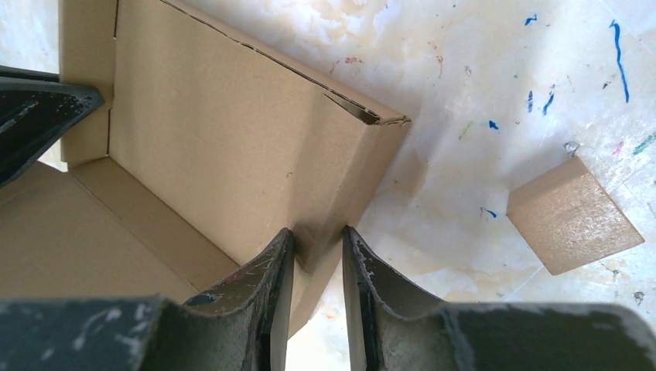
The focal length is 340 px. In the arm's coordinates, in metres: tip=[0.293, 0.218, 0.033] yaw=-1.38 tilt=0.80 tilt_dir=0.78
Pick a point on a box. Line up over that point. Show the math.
Box: at (230, 148)
Where the gripper would land: (319, 233)
Error right in the picture ≈ -0.064 m
Error up in the picture ≈ 0.033 m
Picture right, in the arm's axes = (cos(yaw), sin(yaw)) = (cos(-1.38), sin(-1.38)) = (0.190, -0.982)
Picture up, in the arm's axes = (-sin(yaw), cos(yaw)) = (0.982, 0.190)
Move = error right * picture right + error up * picture up = -0.064 * (0.190, -0.982) + 0.033 * (0.982, 0.190) = (0.020, 0.069) m
Goal = tip + move = (0.293, 0.218) + (0.020, 0.069) = (0.313, 0.287) m
Distance to move = sqrt(0.020^2 + 0.069^2) = 0.072 m
Already lined up (within 0.02 m)? 0.072 >= 0.02, so no
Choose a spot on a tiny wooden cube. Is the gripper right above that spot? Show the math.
Tiny wooden cube: at (575, 227)
Where the gripper would land: (319, 233)
Error right in the picture ≈ 0.090 m
Error up in the picture ≈ 0.021 m
Picture right, in the arm's axes = (cos(yaw), sin(yaw)) = (cos(-1.38), sin(-1.38)) = (0.190, -0.982)
Picture up, in the arm's axes = (-sin(yaw), cos(yaw)) = (0.982, 0.190)
Move = error right * picture right + error up * picture up = 0.090 * (0.190, -0.982) + 0.021 * (0.982, 0.190) = (0.038, -0.084) m
Goal = tip + move = (0.293, 0.218) + (0.038, -0.084) = (0.331, 0.134) m
Distance to move = sqrt(0.038^2 + (-0.084)^2) = 0.092 m
Lined up (within 0.02 m)? 0.092 >= 0.02, so no
